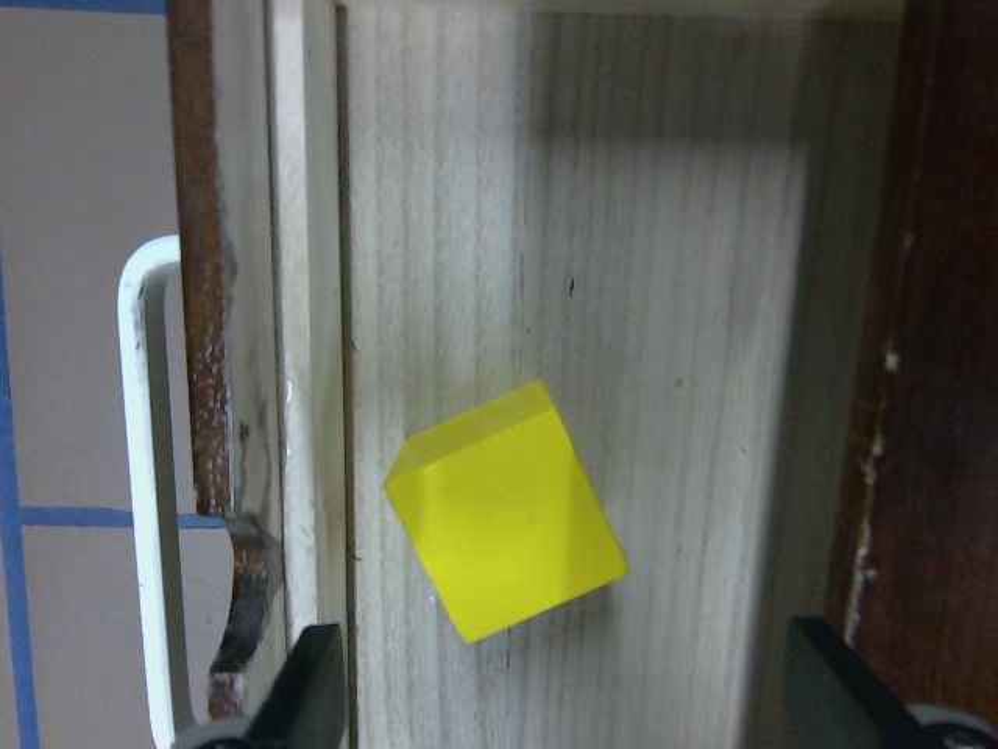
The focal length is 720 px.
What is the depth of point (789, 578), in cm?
24.5
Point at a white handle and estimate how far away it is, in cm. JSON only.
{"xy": [147, 272], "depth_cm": 19.0}
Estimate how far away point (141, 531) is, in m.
0.204
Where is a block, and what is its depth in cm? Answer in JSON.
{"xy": [490, 492], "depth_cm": 18.6}
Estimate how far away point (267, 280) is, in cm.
18.0
